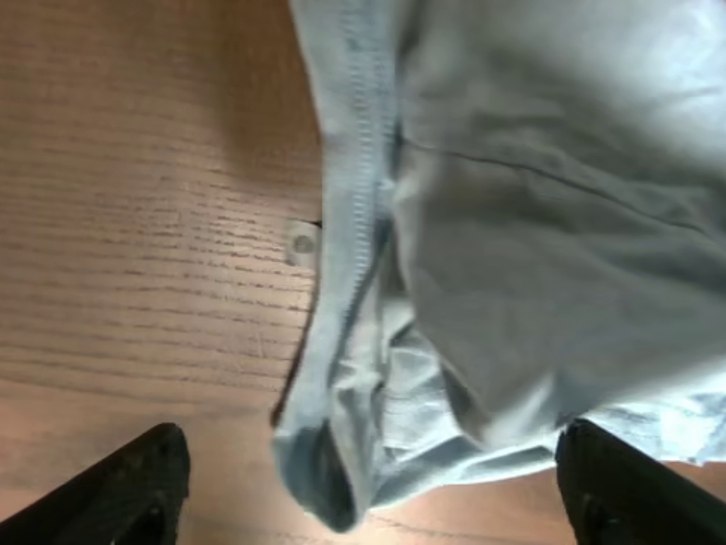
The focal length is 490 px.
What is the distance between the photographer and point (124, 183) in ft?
0.507

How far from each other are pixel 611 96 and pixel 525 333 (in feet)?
0.262

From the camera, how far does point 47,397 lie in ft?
0.604

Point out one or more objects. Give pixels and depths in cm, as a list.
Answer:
- fabric (339, 453): 19.9 cm

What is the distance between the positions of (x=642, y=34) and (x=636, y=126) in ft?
0.088

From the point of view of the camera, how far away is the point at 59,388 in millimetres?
183

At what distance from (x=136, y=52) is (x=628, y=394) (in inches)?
7.60

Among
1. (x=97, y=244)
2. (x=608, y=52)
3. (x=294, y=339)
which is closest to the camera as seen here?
(x=608, y=52)

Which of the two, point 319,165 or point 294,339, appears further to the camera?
point 294,339

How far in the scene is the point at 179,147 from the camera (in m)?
0.151

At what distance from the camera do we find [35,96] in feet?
0.467

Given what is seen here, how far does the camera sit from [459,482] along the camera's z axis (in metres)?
0.210

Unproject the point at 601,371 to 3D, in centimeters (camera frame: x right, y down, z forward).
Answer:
(8.3, 3.5, 16.9)

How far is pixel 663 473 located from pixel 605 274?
0.107 meters

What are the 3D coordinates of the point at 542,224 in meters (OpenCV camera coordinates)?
(0.059, -0.016, 0.161)

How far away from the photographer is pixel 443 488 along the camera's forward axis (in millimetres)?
218

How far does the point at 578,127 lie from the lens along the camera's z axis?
0.152 meters
